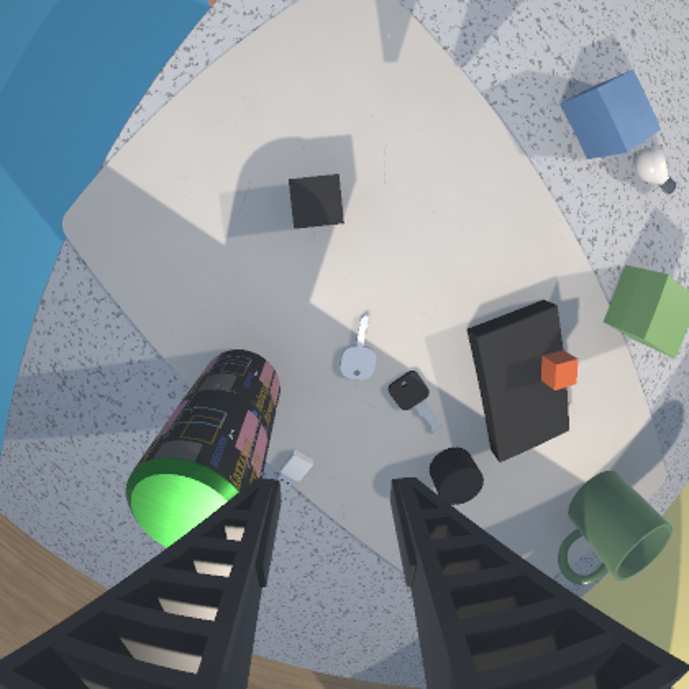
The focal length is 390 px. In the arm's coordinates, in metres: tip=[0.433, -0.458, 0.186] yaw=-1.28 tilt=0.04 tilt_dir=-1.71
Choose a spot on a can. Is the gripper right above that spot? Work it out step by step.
Can: at (207, 447)
Spot straight below the gripper: (325, 328)
Gap right in the image ~ -0.048 m
Gap up in the image ~ -0.014 m
Image right, in the arm's axes = (cos(yaw), sin(yaw)) = (cos(-1.28), sin(-1.28)) = (0.287, -0.958)
Image up, in the arm's axes = (-sin(yaw), cos(yaw)) = (0.958, 0.287)
Move = gap right * image right + gap up * image up = -0.048 * (0.287, -0.958) + (-0.014) * (0.958, 0.287) = (-0.027, 0.042) m
Target = tip + move = (0.433, -0.458) + (-0.027, 0.042) = (0.406, -0.416) m
Distance to move = sqrt((-0.027)**2 + 0.042**2) = 0.050 m
Lined up (within 0.02 m)? 0.050 >= 0.02, so no
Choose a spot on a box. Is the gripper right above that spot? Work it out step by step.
Box: at (519, 378)
Spot straight below the gripper: (325, 328)
Gap right in the image ~ 0.131 m
Gap up in the image ~ -0.034 m
Image right, in the arm's axes = (cos(yaw), sin(yaw)) = (cos(-1.28), sin(-1.28)) = (0.287, -0.958)
Image up, in the arm's axes = (-sin(yaw), cos(yaw)) = (0.958, 0.287)
Move = gap right * image right + gap up * image up = 0.131 * (0.287, -0.958) + (-0.034) * (0.958, 0.287) = (0.005, -0.135) m
Target = tip + move = (0.433, -0.458) + (0.005, -0.135) = (0.438, -0.593) m
Distance to move = sqrt(0.005**2 + (-0.135)**2) = 0.135 m
Lined up (within 0.02 m)? 0.135 >= 0.02, so no
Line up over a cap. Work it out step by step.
Cap: at (456, 476)
Spot straight below the gripper: (325, 328)
Gap right in the image ~ 0.090 m
Gap up in the image ~ -0.104 m
Image right, in the arm's axes = (cos(yaw), sin(yaw)) = (cos(-1.28), sin(-1.28)) = (0.287, -0.958)
Image up, in the arm's axes = (-sin(yaw), cos(yaw)) = (0.958, 0.287)
Move = gap right * image right + gap up * image up = 0.090 * (0.287, -0.958) + (-0.104) * (0.958, 0.287) = (-0.074, -0.116) m
Target = tip + move = (0.433, -0.458) + (-0.074, -0.116) = (0.359, -0.574) m
Distance to move = sqrt((-0.074)**2 + (-0.116)**2) = 0.138 m
Already lined up (within 0.02 m)? 0.138 >= 0.02, so no
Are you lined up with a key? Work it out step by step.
Key: at (358, 356)
Spot straight below the gripper: (325, 328)
Gap right in the image ~ 0.021 m
Gap up in the image ~ -0.019 m
Image right, in the arm's axes = (cos(yaw), sin(yaw)) = (cos(-1.28), sin(-1.28)) = (0.287, -0.958)
Image up, in the arm's axes = (-sin(yaw), cos(yaw)) = (0.958, 0.287)
Move = gap right * image right + gap up * image up = 0.021 * (0.287, -0.958) + (-0.019) * (0.958, 0.287) = (-0.012, -0.026) m
Target = tip + move = (0.433, -0.458) + (-0.012, -0.026) = (0.421, -0.484) m
Distance to move = sqrt((-0.012)**2 + (-0.026)**2) = 0.029 m
Lined up (within 0.02 m)? 0.029 >= 0.02, so no
